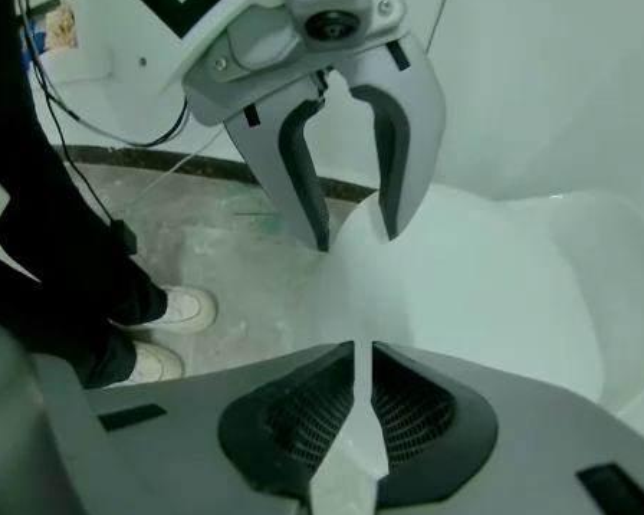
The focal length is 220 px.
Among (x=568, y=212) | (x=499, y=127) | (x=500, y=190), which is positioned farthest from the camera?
(x=500, y=190)

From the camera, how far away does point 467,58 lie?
0.32 metres

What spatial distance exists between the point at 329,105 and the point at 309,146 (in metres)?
0.14

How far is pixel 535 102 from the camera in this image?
0.35m

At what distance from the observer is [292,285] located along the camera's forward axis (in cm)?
61.1

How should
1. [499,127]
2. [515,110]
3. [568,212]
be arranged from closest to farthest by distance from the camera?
[568,212] → [515,110] → [499,127]

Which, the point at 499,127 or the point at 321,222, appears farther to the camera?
the point at 499,127

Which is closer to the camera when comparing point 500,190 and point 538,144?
point 538,144

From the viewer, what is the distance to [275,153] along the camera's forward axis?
0.325 ft

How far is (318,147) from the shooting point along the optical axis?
1.988ft

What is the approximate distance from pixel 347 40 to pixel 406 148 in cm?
5.6

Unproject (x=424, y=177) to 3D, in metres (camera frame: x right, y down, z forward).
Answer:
(0.055, -0.043, 0.104)

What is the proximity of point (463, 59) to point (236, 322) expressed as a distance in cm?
86.3

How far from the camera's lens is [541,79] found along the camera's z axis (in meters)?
0.29

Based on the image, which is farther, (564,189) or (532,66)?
(564,189)

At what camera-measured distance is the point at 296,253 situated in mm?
650

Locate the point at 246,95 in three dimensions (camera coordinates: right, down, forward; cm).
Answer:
(-3.5, -6.7, 7.9)

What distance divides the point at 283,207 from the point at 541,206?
0.45 m

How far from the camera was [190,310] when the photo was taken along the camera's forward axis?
0.50 meters

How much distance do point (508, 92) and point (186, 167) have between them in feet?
3.29

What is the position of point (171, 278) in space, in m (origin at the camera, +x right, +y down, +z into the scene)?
(-0.401, 0.059, 0.546)

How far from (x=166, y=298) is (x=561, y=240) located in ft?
2.81

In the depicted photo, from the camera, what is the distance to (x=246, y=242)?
24.79 inches
